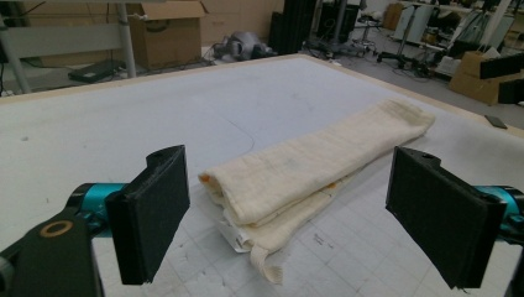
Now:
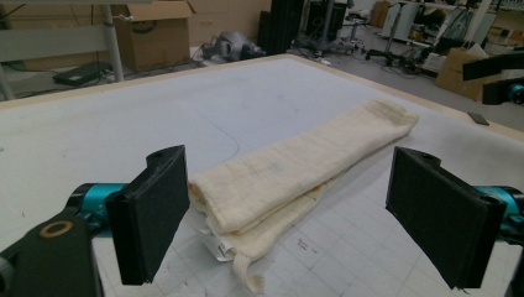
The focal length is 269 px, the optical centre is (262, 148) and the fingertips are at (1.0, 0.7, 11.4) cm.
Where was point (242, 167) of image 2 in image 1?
[258, 162]
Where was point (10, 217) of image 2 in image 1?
[35, 202]
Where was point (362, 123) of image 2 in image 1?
[377, 122]
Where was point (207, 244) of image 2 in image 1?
[224, 235]
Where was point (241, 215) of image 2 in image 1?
[258, 207]
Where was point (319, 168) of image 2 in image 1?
[335, 165]
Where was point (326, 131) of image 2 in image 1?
[342, 129]
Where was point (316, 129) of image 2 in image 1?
[332, 127]
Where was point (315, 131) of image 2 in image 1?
[330, 129]
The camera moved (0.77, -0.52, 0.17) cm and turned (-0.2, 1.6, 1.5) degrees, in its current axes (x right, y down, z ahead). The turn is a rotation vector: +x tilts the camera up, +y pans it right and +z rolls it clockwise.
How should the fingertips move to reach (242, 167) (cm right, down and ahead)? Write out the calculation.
Same point in image 1: (258, 162)
Lens distortion: small, but the point shifts too little to triangulate reliably
Depth by eye ≈ 23.2 cm
Right of the camera = (x - centre x) · depth / focal length = (242 - 262) · 23.2 / 269 = -1.7 cm
Down from the camera = (y - centre y) · depth / focal length = (167 - 148) · 23.2 / 269 = 1.6 cm
From the fingertips = (right, down, depth) - fingertips = (-1.7, 1.6, 23.2) - (1.0, 0.7, 11.4) = (-2.7, 0.9, 11.8) cm
Between the fingers? no
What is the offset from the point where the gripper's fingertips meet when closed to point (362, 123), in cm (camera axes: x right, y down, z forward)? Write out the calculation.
Same point in image 1: (377, 122)
Lens distortion: small
Without the rotation = (377, 122) rotated by (0.2, -1.6, -1.5) degrees = (368, 118)
Parallax in x = 368 - 362 = 6 px, too small to triangulate
Depth by eye ≈ 33.6 cm
Right of the camera = (x - centre x) · depth / focal length = (362 - 262) · 33.6 / 269 = 12.5 cm
Down from the camera = (y - centre y) · depth / focal length = (123 - 148) · 33.6 / 269 = -3.1 cm
From the fingertips = (right, down, depth) - fingertips = (12.5, -3.1, 33.6) - (1.0, 0.7, 11.4) = (11.5, -3.8, 22.2) cm
Between the fingers? no
